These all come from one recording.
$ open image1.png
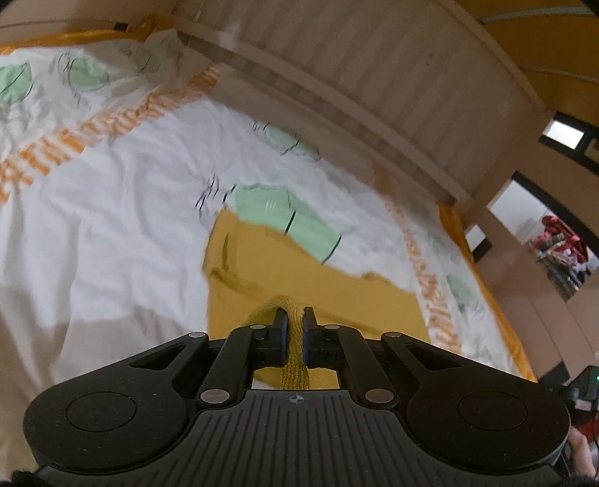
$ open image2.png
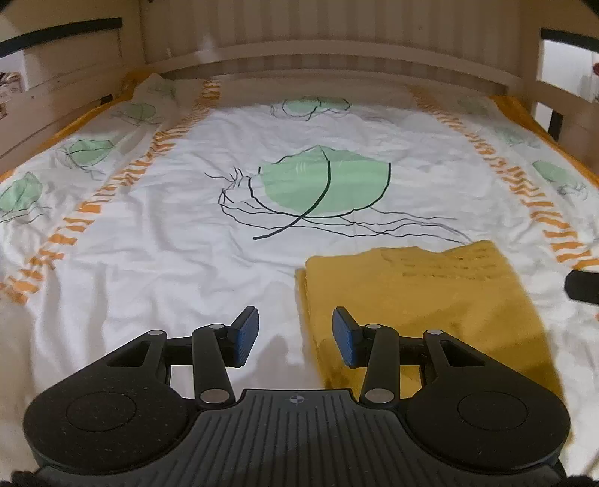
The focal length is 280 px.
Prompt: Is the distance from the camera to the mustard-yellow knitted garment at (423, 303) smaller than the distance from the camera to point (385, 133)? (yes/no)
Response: yes

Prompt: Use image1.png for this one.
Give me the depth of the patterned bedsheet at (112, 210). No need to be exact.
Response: About 312 millimeters.

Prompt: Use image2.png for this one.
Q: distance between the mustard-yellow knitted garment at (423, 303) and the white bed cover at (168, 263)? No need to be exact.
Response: Just about 279 millimeters.

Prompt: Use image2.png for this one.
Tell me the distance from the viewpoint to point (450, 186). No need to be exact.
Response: It's about 424 millimeters away.

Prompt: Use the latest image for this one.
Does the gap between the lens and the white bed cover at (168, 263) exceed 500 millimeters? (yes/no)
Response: no

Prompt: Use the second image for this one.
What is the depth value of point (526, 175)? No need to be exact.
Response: I'd estimate 456 millimeters.

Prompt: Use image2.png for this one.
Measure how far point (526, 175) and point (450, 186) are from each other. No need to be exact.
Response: ~262 millimeters

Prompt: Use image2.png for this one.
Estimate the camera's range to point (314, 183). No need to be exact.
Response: Close to 453 millimeters.

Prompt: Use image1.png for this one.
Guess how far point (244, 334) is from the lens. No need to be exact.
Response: 97 millimeters, roughly.

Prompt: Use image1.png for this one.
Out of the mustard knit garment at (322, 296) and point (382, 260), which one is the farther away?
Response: The more distant is point (382, 260).

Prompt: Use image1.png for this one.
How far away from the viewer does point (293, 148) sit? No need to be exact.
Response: Roughly 870 millimeters from the viewpoint.

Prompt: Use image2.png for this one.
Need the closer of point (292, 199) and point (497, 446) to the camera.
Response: Point (497, 446) is closer.

